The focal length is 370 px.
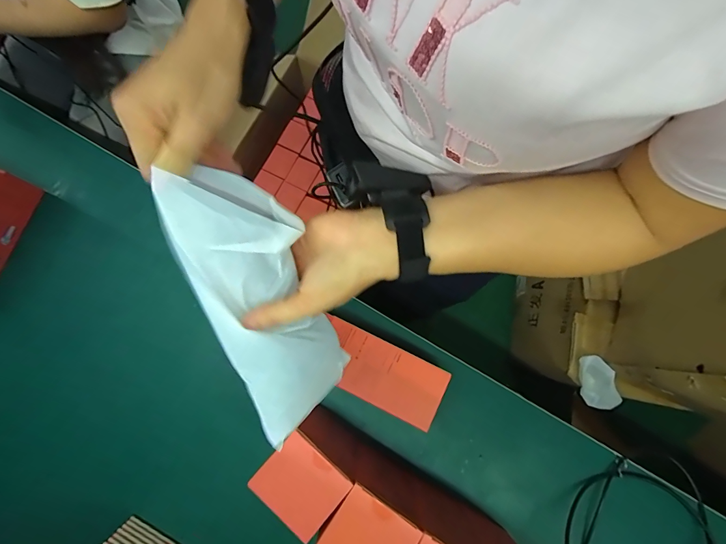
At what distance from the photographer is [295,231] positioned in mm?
283

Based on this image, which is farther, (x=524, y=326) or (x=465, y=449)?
(x=524, y=326)

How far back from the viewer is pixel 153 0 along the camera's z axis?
0.805m

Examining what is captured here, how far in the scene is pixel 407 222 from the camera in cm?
27.4

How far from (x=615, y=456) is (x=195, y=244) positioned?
2.140 feet

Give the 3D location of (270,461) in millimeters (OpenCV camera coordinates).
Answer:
(-96, 197, 382)

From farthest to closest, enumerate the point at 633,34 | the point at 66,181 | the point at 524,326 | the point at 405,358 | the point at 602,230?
the point at 524,326, the point at 66,181, the point at 405,358, the point at 602,230, the point at 633,34

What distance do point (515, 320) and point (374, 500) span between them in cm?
98.8

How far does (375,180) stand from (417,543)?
35.5 centimetres

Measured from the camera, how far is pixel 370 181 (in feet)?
1.009

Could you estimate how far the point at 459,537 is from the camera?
43.3cm

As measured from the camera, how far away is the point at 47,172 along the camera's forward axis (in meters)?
0.622

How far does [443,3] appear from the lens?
17.8cm

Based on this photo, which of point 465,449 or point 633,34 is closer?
point 633,34

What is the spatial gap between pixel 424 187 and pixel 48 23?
0.791m

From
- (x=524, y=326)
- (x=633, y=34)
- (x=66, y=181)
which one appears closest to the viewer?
(x=633, y=34)

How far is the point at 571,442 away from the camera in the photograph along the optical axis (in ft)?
1.889

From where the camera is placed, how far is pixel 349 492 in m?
0.378

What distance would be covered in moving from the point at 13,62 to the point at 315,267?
3.271 feet

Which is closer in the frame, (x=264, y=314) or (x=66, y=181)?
(x=264, y=314)

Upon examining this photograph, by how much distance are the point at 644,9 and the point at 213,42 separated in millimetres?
244

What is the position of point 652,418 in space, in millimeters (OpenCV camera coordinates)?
(991, 500, 1256)

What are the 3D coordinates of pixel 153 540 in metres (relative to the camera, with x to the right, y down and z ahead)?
(-0.283, 0.363, 0.498)
